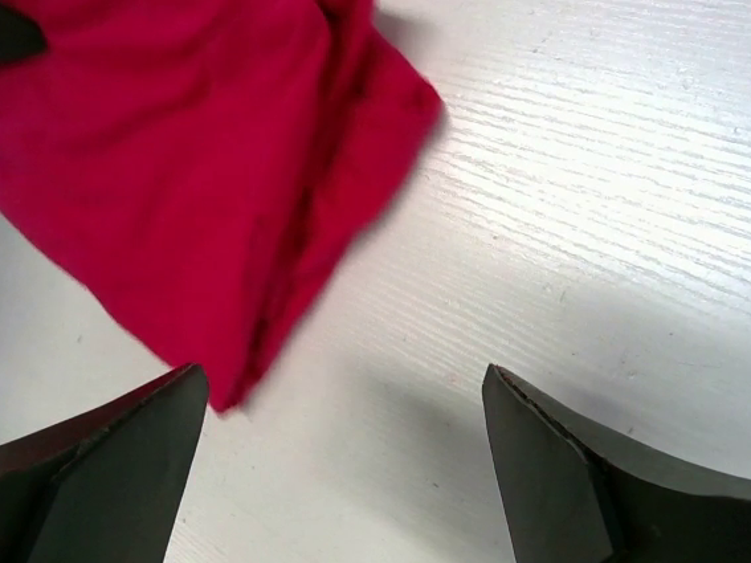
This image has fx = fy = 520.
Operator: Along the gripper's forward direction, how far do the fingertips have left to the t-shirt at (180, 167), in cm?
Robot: 14.6 cm
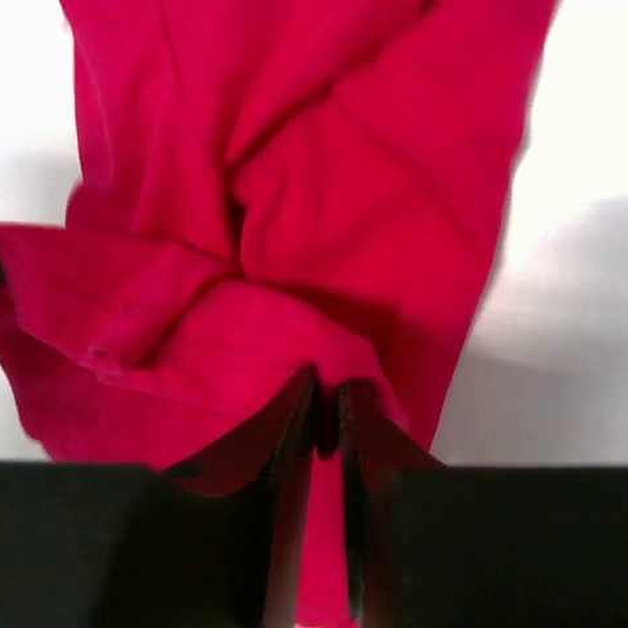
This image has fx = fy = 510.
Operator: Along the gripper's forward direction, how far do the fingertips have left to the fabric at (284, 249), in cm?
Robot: 6.0 cm
